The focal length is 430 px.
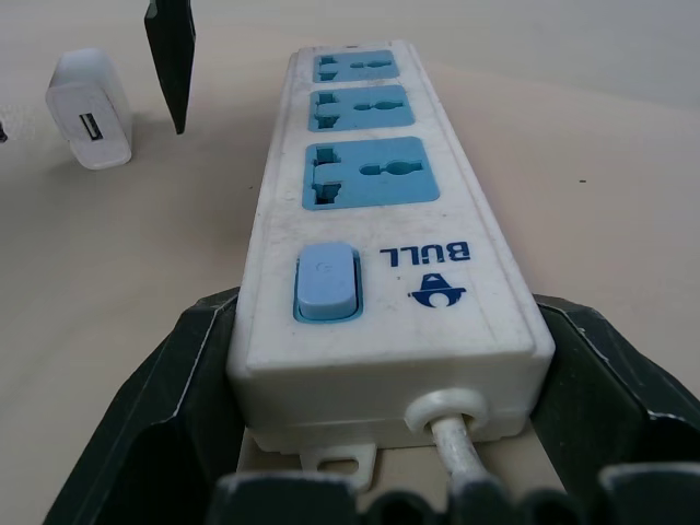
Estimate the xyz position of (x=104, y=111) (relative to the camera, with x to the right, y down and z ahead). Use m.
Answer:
(-0.104, -0.065, 0.186)

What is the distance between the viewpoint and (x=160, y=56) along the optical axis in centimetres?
15.4

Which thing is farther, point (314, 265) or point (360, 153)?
point (360, 153)

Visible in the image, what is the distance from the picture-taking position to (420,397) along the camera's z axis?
0.250ft

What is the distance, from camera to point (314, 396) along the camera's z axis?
74 mm

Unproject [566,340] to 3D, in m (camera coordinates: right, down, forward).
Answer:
(0.037, 0.013, 0.072)

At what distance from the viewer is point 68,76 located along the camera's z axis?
7.19 inches

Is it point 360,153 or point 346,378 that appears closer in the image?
point 346,378

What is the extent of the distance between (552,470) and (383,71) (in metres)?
0.14

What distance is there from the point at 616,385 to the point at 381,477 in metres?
0.05

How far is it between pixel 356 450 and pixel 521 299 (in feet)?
0.14

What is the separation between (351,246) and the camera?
0.297 ft

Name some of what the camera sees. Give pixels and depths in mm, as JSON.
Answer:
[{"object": "charger", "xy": [90, 108], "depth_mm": 184}]

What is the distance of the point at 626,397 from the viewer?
0.06 meters

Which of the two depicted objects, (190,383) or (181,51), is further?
(181,51)

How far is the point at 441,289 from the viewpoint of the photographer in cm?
8.0

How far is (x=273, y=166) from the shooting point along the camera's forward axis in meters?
0.12

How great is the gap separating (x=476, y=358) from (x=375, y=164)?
0.06 metres
